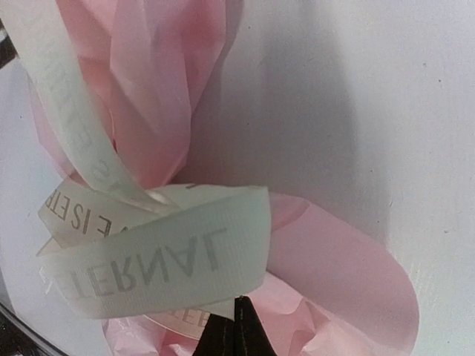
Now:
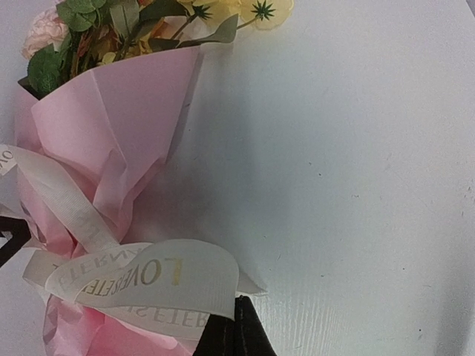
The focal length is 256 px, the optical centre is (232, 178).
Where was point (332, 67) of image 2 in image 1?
out of view
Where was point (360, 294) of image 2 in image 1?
out of view
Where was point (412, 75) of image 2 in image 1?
out of view
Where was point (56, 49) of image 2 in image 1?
out of view
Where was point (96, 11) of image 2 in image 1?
out of view
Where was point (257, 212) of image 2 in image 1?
[357, 140]
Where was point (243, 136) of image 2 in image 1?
[324, 31]
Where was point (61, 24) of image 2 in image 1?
out of view
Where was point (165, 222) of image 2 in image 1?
[222, 162]
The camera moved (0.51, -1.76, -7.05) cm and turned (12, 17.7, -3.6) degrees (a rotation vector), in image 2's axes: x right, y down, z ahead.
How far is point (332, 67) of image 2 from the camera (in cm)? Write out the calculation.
Match in image 1: out of view, so can't triangulate
Depth: about 23.3 cm
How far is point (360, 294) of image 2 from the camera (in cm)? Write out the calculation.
Match in image 1: out of view, so can't triangulate
Depth: about 20.4 cm
